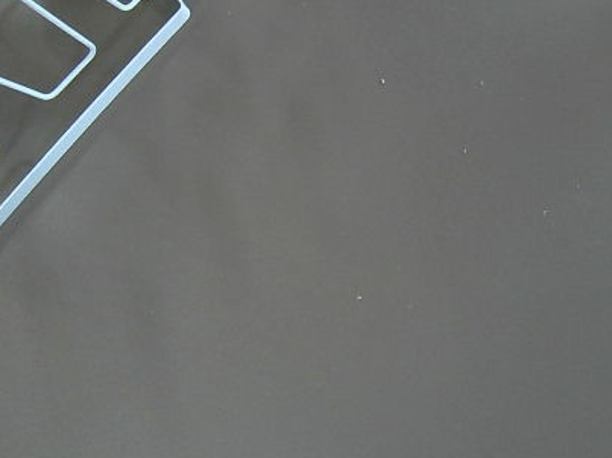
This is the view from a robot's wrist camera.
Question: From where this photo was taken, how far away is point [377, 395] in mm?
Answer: The camera is separated from point [377, 395] by 418 mm.

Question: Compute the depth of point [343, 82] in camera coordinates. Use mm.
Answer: From the viewpoint of this photo, point [343, 82] is 433 mm away.

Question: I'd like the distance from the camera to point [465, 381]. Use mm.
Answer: The depth at point [465, 381] is 411 mm.

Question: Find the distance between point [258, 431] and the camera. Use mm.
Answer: The distance from the camera to point [258, 431] is 427 mm.

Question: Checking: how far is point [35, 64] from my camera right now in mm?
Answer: The distance between the lens and point [35, 64] is 462 mm.

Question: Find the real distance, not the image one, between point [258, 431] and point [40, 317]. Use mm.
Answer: Taking depth into account, point [258, 431] and point [40, 317] are 151 mm apart.

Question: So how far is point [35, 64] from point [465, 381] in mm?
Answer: The segment joining point [35, 64] and point [465, 381] has a length of 331 mm.

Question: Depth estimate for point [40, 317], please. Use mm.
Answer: The distance between the lens and point [40, 317] is 450 mm.

